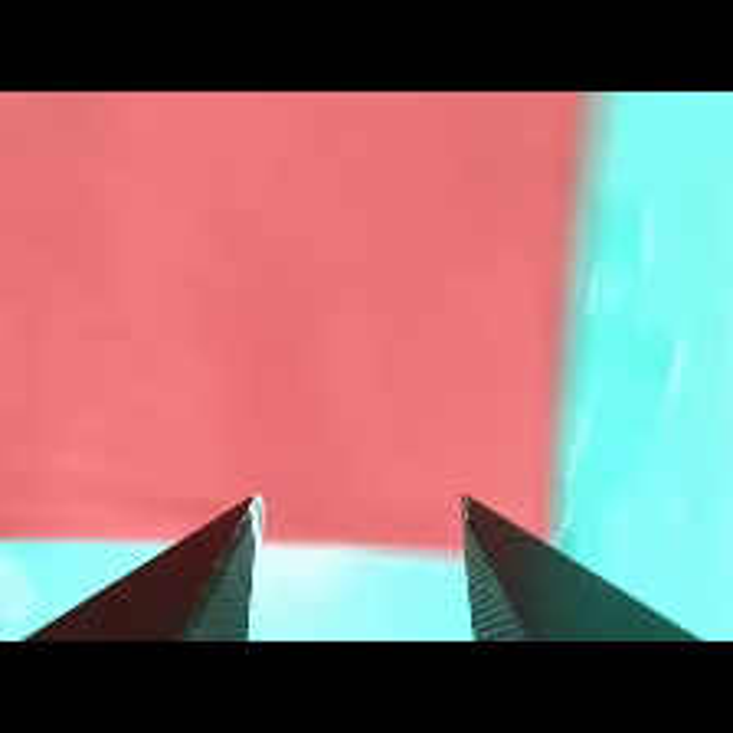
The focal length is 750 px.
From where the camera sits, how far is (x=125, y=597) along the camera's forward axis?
114mm

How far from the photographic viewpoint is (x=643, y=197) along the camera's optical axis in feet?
0.901

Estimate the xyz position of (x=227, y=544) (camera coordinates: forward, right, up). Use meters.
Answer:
(0.137, -0.017, -0.025)

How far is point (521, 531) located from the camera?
15.0 centimetres

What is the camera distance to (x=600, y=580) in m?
0.128

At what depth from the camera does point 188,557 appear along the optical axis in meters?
0.130

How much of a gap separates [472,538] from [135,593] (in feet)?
0.250

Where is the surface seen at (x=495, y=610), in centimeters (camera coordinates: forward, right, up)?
(14.8, 3.5, -4.0)

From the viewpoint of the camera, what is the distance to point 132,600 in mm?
113

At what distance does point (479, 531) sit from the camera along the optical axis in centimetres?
15.7

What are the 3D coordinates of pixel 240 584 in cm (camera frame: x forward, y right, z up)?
(14.5, -1.5, -3.4)

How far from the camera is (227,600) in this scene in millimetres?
135

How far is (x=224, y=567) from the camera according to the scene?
0.423 feet
